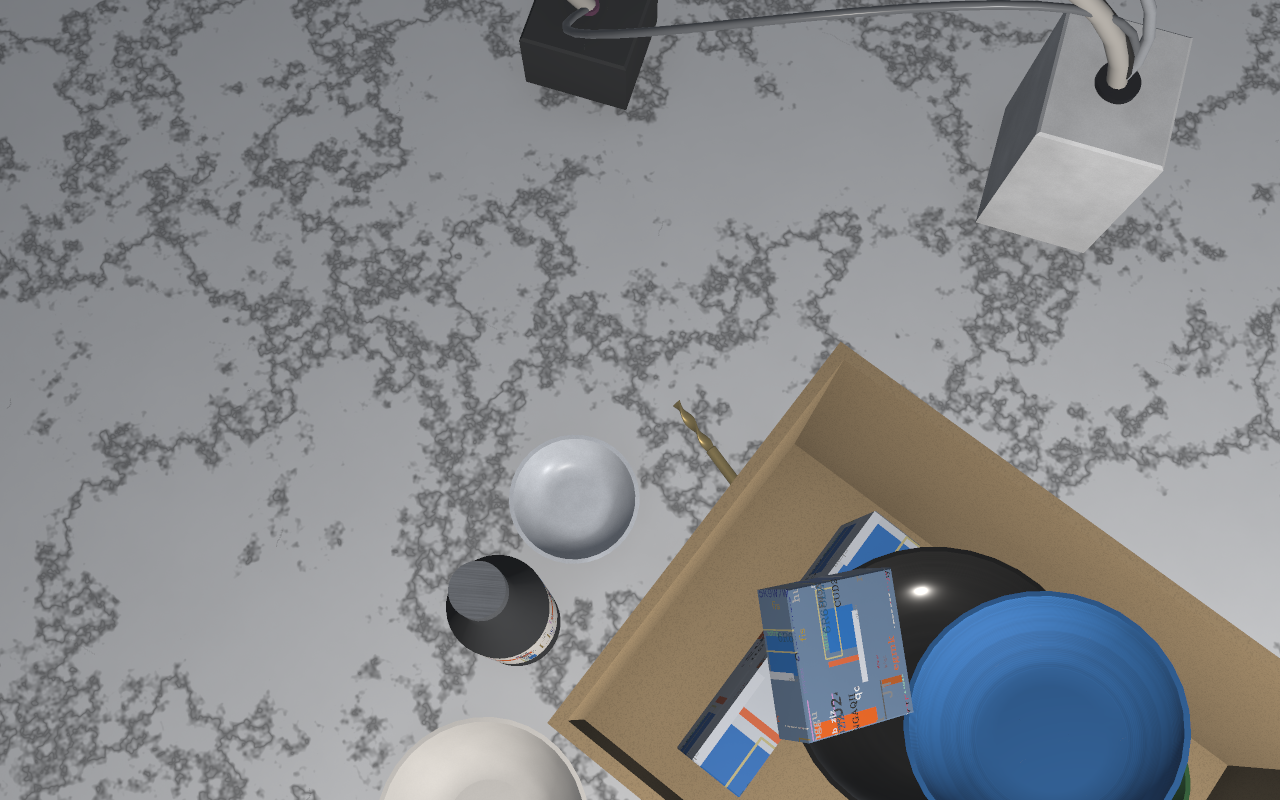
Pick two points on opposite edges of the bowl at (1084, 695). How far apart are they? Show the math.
True size ≈ 14.1 cm
Edges: (911, 695), (1184, 695)
Size in the image = 1184 - 911 = 273 px
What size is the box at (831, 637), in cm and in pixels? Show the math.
True size ≈ 8.3 cm
Edges: (822, 576), (847, 731)
Size in the image = √((847 - 822)² + (731 - 576)²) = 157 px
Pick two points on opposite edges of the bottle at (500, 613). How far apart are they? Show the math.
True size ≈ 5.8 cm
Edges: (484, 656), (522, 561)
Size in the image = √((522 - 484)² + (656 - 561)²) = 102 px
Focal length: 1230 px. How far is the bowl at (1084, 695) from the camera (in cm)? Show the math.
Depth = focal length × true size / size in the image = 1230 × 14.1 / 273 = 63.5 cm
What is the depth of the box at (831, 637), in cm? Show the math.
Depth = focal length × true size / size in the image = 1230 × 8.3 / 157 = 65.0 cm
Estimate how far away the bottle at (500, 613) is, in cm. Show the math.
Depth = focal length × true size / size in the image = 1230 × 5.8 / 102 = 69.9 cm
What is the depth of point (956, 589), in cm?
76.0
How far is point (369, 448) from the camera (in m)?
0.890
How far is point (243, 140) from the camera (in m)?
0.951
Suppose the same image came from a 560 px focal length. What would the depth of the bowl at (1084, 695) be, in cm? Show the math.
Depth = focal length × true size / size in the image = 560 × 14.1 / 273 = 28.9 cm
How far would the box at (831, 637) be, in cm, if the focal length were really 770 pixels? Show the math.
Depth = focal length × true size / size in the image = 770 × 8.3 / 157 = 40.7 cm
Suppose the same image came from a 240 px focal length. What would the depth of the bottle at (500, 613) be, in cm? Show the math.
Depth = focal length × true size / size in the image = 240 × 5.8 / 102 = 13.6 cm
